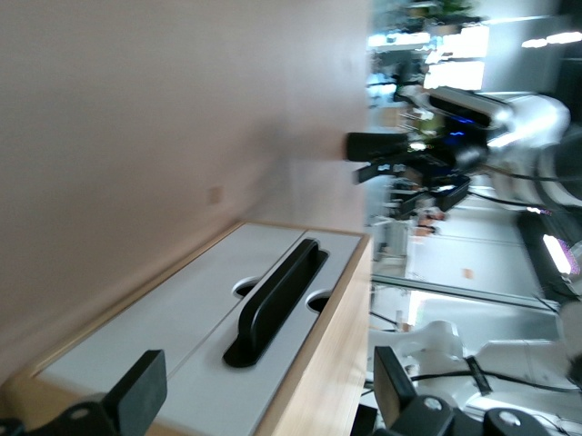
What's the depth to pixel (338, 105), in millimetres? about 1040 mm
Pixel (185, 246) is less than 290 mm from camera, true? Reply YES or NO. NO
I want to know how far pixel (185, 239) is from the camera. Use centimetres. about 44.5 cm
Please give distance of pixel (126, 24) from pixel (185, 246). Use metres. about 0.248 m
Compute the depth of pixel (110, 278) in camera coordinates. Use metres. about 0.344 m
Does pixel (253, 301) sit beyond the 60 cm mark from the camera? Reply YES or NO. NO
